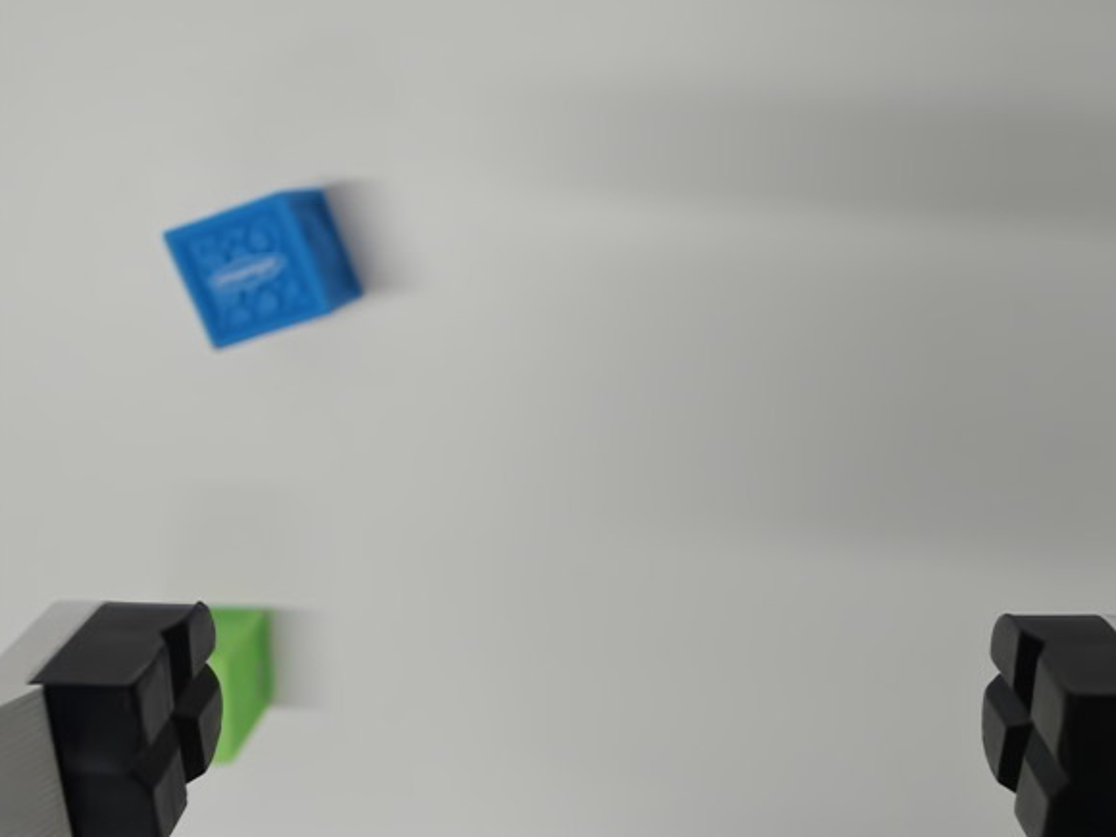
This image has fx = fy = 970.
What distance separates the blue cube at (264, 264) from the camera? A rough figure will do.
41cm from the camera.
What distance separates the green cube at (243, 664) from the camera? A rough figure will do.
47cm from the camera.
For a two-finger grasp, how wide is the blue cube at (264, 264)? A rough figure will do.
I'd estimate 7cm.
